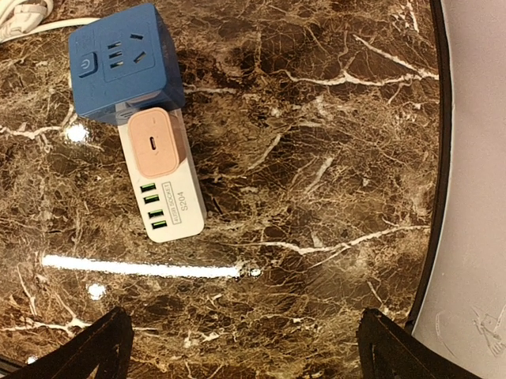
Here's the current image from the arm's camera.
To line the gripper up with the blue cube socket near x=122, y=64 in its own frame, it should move 0.069 m to the left and 0.095 m up.
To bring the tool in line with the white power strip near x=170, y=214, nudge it left.
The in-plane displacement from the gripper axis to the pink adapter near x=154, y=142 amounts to 0.056 m to the left and 0.046 m up.
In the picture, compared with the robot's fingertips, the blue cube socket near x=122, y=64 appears higher.
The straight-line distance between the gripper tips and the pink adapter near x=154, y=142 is 0.116 m.
